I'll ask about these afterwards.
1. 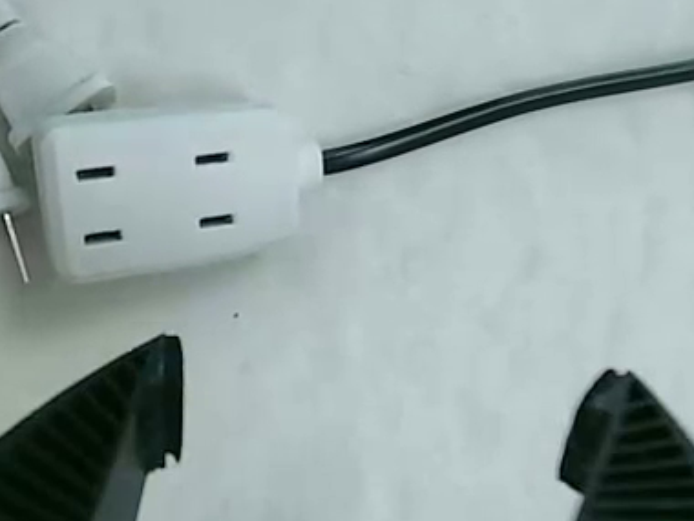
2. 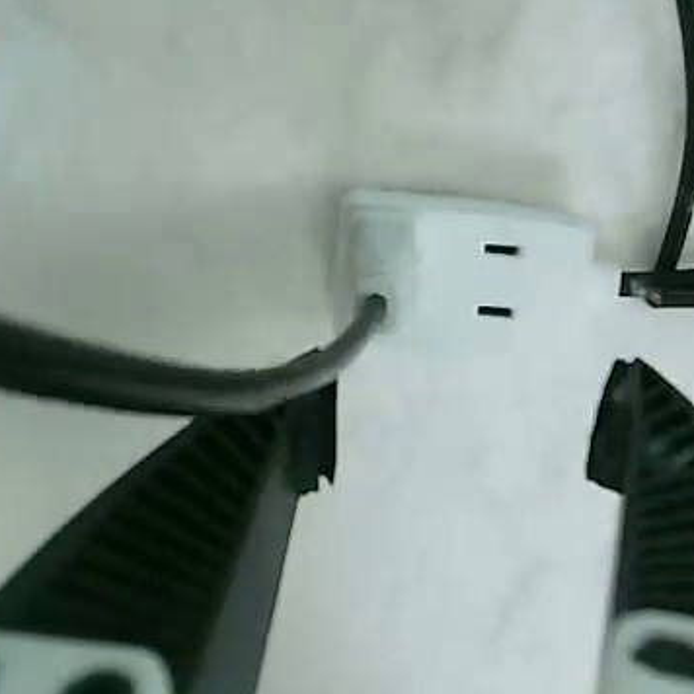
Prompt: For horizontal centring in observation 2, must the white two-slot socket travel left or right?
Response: left

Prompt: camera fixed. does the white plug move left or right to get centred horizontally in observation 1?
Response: right

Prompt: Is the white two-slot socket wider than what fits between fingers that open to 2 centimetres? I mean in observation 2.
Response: yes

